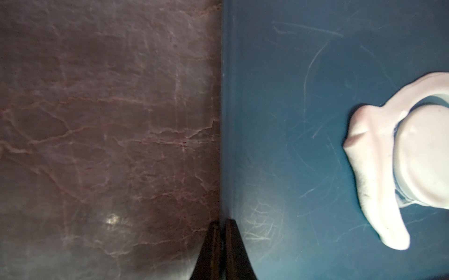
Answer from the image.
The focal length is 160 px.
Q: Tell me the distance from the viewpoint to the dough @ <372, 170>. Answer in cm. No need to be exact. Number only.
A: 11
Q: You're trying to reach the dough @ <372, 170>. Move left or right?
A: right
